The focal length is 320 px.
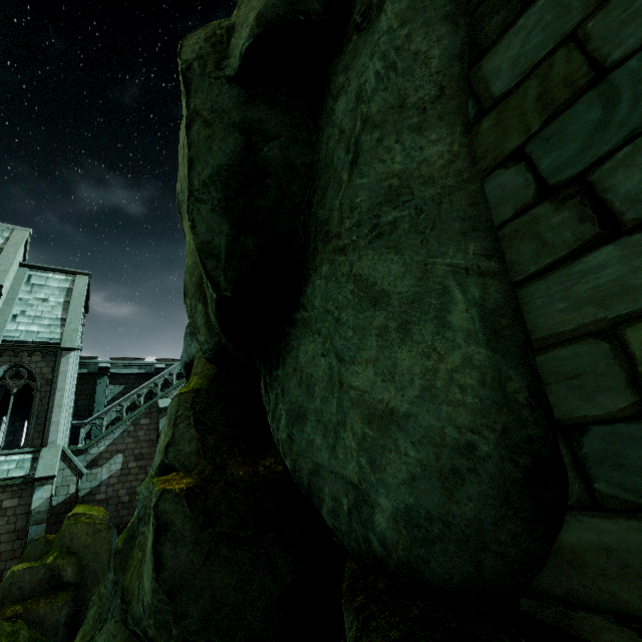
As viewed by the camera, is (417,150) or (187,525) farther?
(187,525)

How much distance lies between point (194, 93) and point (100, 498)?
20081mm

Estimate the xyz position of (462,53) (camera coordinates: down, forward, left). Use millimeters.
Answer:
(-2158, 2592, -1146)

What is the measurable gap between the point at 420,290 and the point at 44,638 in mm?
15666

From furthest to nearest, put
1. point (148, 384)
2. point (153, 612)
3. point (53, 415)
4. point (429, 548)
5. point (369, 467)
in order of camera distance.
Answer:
point (148, 384), point (53, 415), point (153, 612), point (369, 467), point (429, 548)

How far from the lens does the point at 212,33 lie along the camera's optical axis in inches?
174

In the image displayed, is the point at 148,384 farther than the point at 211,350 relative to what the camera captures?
Yes

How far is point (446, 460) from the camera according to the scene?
2139mm

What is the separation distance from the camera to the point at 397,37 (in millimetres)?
2928

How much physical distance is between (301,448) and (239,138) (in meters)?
3.68

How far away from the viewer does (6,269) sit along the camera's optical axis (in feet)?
58.1

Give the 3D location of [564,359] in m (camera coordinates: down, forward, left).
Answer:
(0.22, 1.84, -1.40)

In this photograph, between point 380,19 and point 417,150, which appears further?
point 380,19

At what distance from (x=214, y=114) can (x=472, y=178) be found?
3.44 metres

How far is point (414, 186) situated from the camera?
269cm

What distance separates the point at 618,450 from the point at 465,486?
2.69 feet

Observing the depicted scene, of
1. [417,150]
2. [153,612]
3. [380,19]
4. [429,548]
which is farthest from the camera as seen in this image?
[153,612]

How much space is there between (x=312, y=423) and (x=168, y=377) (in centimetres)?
2051

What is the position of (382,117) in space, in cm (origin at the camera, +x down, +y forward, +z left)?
(-187, 296, -57)

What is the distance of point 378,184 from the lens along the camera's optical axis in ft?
9.59

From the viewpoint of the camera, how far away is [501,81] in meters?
2.32

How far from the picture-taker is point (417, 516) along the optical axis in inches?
87.8

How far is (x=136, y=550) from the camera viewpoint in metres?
5.34
